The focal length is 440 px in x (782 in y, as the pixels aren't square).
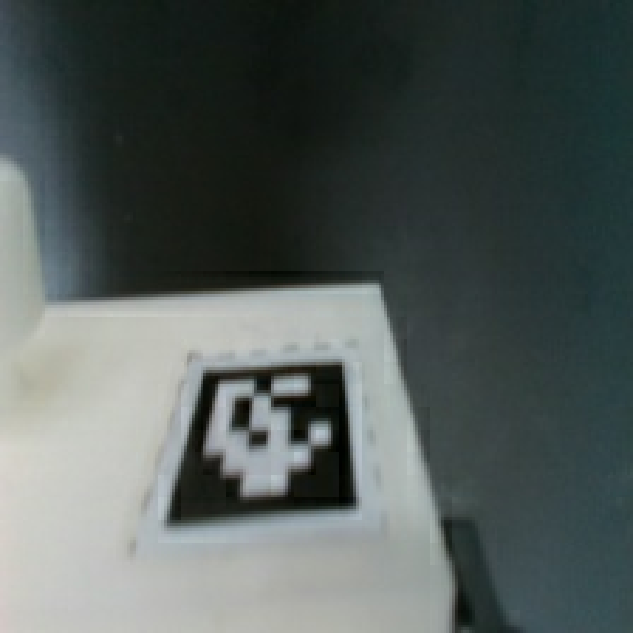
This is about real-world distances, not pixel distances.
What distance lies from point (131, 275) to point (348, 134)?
6.5 cm

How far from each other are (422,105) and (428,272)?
0.089ft

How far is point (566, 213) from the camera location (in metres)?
0.129

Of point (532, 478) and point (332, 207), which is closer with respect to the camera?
point (332, 207)

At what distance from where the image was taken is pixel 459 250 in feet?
0.427

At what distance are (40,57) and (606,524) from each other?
19.1 centimetres

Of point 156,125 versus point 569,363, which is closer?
point 156,125

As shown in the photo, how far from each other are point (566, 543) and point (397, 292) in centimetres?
8.3

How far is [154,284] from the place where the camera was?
5.04 inches

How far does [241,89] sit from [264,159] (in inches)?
0.46

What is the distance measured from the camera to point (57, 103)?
0.116m

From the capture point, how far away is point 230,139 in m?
0.120

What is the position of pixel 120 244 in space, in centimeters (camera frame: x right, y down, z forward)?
(-5.6, -1.1, 12.5)

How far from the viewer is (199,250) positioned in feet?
0.415

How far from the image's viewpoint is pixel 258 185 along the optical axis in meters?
0.123

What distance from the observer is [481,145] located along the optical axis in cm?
12.4

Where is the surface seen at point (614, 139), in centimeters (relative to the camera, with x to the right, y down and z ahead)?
(8.2, -2.7, 12.5)

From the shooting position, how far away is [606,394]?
0.143 meters

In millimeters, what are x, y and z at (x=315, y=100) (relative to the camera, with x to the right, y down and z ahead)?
(-2, -32, 119)

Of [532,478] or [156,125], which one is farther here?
[532,478]

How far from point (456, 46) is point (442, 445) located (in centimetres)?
6.9
